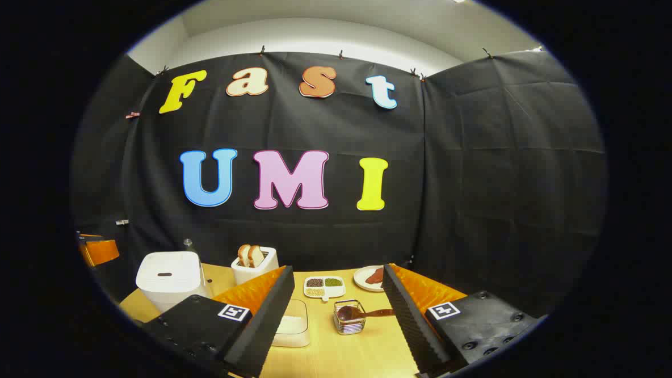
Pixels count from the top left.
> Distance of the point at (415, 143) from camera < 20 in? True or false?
false
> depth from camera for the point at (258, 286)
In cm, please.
approximately 10.2 cm
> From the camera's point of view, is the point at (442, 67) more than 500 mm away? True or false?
true
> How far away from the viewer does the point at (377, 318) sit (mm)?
approximately 418 mm
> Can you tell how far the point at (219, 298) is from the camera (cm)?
approximately 7.3 cm
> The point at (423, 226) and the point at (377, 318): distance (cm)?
approximately 71.1 cm
